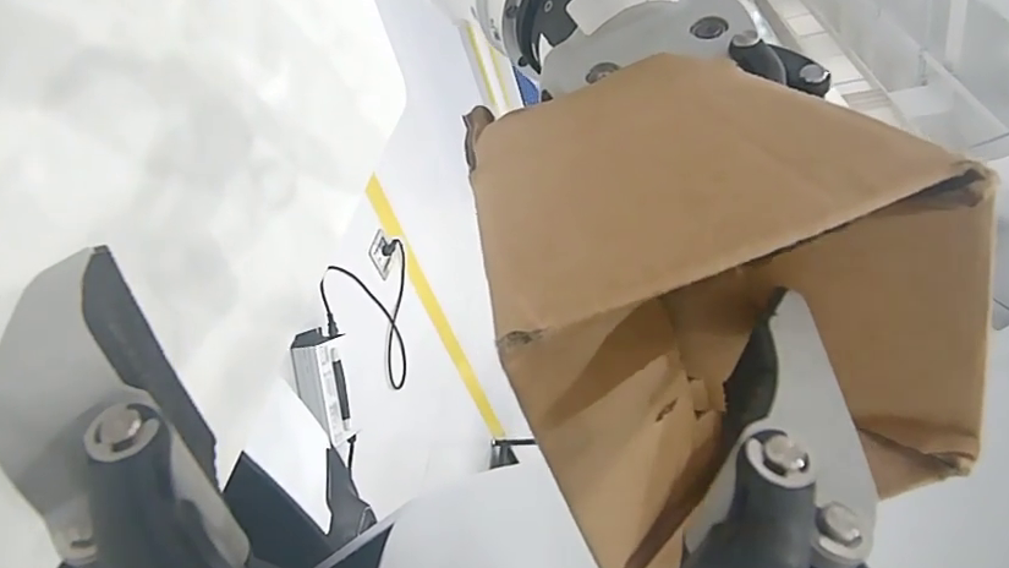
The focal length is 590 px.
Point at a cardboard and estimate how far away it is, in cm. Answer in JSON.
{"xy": [647, 209], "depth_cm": 11.2}
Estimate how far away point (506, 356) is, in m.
0.10
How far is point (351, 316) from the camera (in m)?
1.62
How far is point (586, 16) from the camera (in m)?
0.21
